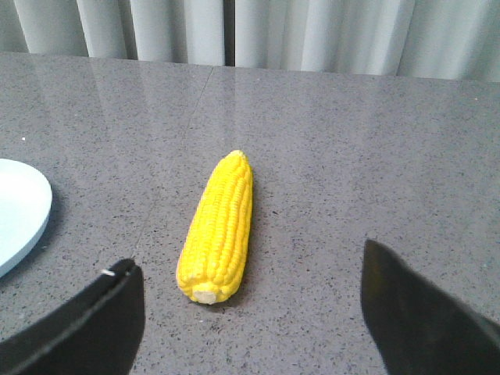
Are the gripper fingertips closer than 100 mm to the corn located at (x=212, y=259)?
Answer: Nope.
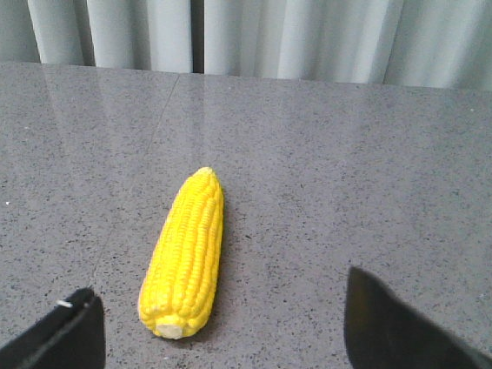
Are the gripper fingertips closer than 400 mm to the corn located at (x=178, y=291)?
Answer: Yep.
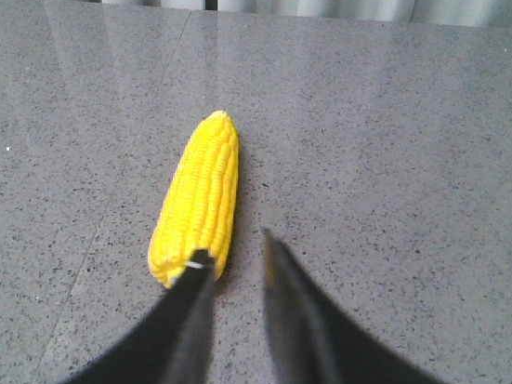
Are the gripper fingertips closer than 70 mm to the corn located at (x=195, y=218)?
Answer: Nope.
